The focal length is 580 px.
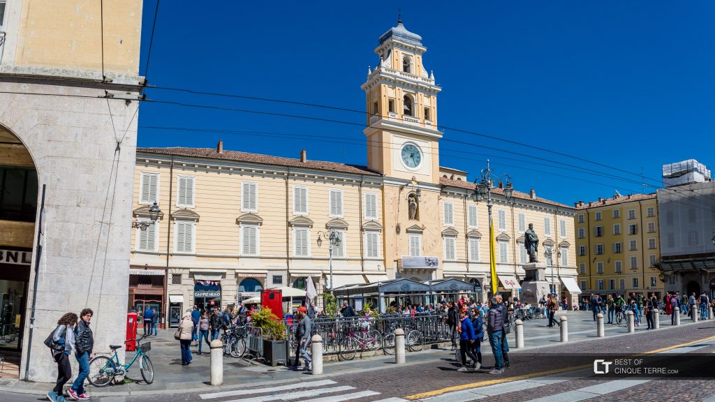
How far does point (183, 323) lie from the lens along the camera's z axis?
53.4 ft

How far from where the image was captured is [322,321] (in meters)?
16.8

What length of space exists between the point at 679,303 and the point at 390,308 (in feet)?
93.6

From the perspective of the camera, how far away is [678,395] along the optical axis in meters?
10.1

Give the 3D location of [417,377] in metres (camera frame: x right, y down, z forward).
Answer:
(1.40, 4.10, 13.40)

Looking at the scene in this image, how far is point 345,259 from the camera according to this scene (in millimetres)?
39656

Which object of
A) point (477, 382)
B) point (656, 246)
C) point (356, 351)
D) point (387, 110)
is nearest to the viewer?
point (477, 382)

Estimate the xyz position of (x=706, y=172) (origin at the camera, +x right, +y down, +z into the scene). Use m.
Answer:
(43.15, -3.50, 71.62)

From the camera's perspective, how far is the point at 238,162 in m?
36.9

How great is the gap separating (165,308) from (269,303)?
9708 mm

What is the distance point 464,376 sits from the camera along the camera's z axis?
13492mm

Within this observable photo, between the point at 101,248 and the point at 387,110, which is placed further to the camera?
the point at 387,110

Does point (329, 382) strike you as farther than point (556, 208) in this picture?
No

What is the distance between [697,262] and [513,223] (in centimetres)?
2663

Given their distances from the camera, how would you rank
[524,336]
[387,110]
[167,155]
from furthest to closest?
[387,110], [167,155], [524,336]

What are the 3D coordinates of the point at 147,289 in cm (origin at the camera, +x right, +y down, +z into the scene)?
(-1186, 503, 3272)

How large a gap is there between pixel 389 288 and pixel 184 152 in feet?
58.2

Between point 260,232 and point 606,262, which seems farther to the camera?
point 606,262

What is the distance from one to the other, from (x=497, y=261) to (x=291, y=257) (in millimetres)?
19369

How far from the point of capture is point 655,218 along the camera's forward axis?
2699 inches

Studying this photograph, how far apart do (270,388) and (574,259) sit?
161 ft

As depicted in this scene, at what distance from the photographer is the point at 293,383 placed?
13273 mm

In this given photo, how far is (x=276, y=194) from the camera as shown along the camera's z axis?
3806cm
